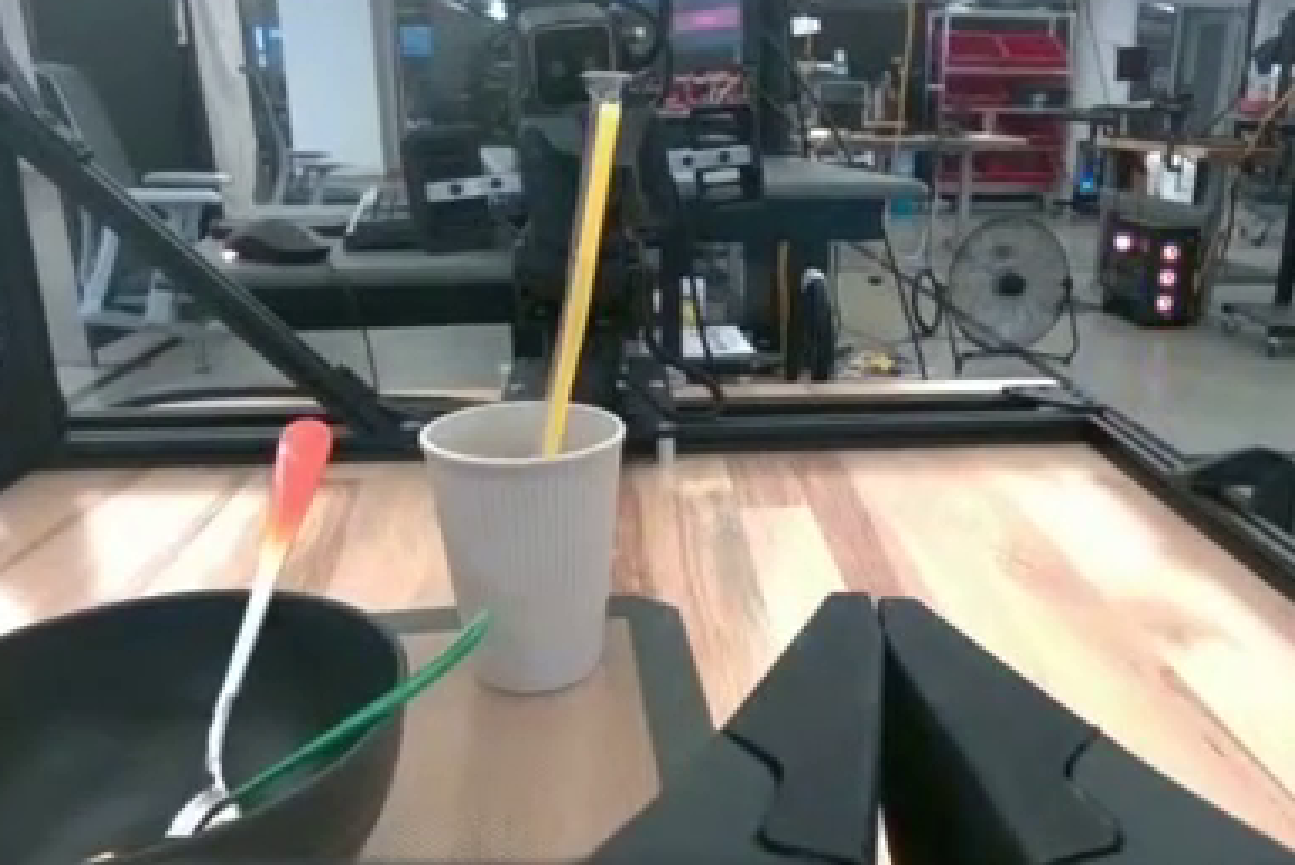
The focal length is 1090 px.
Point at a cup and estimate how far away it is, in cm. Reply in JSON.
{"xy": [526, 509], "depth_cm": 41.9}
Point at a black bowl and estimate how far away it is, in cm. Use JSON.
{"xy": [11, 769], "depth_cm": 32.7}
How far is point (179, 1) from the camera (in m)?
3.634
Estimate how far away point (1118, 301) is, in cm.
492.5
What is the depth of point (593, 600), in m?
0.456
